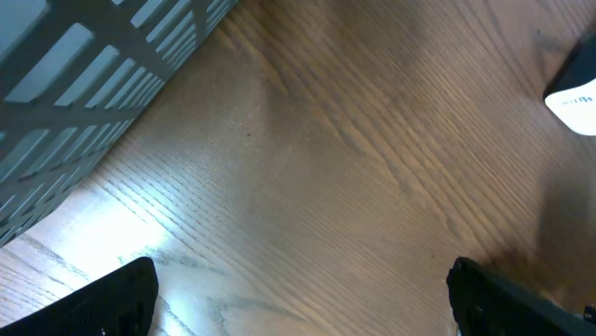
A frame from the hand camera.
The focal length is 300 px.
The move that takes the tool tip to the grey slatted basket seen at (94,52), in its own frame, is 7.5 centimeters to the left, 6.2 centimeters up and 4.7 centimeters forward.
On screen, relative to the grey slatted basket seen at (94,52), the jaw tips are lower.
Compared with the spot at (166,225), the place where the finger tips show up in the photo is lower.
